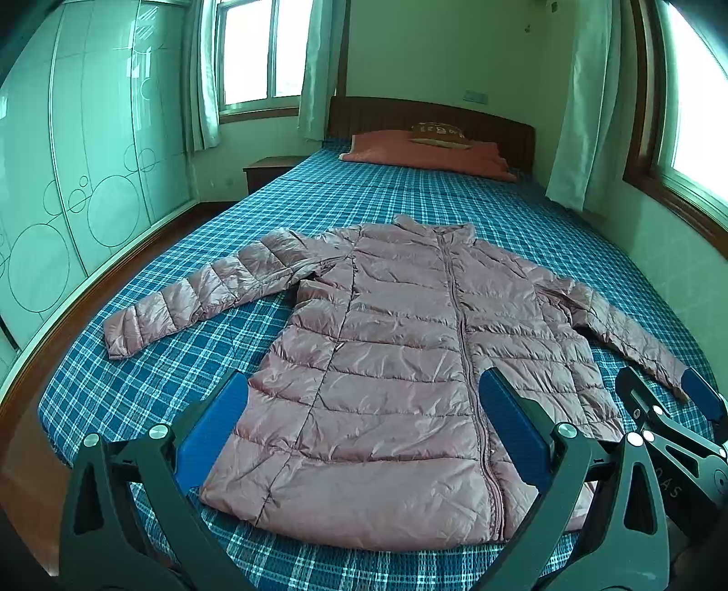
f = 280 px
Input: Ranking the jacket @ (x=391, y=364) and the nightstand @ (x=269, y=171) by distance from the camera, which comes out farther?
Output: the nightstand
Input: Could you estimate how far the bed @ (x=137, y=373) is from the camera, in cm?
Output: ~30.6 cm
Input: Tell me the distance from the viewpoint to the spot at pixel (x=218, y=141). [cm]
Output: ~186.3 cm
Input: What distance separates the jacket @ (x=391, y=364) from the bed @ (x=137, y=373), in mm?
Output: ~372 mm
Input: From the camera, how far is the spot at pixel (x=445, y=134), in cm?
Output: ~140.5 cm
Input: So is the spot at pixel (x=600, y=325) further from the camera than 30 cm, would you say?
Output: yes
